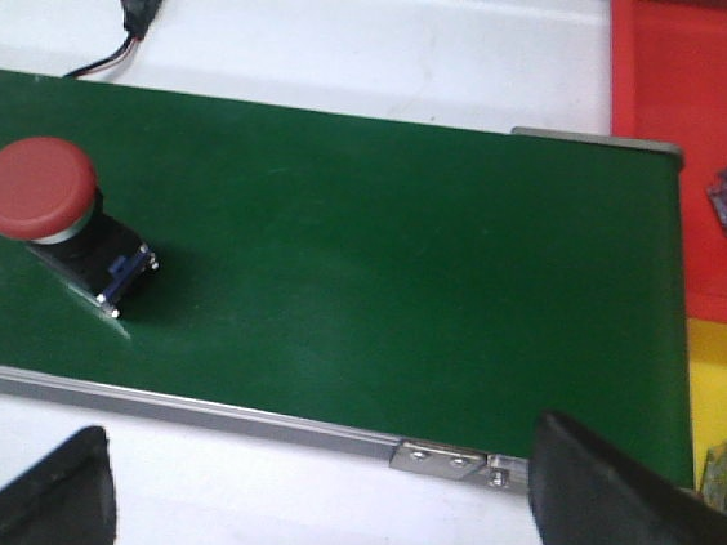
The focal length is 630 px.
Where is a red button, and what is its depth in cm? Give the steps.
Pixel: (38, 183)
Endpoints: (36, 137), (36, 239)
Apparent size = 239 − 137 = 102 px
Real size ≈ 3.5 cm
Depth = focal length × real size ÷ apparent size = 630 × 3.5 ÷ 102 = 21.6 cm
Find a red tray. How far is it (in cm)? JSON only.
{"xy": [670, 45], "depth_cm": 39.0}
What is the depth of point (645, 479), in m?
0.09
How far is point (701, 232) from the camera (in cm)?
34.1
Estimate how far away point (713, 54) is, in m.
0.39
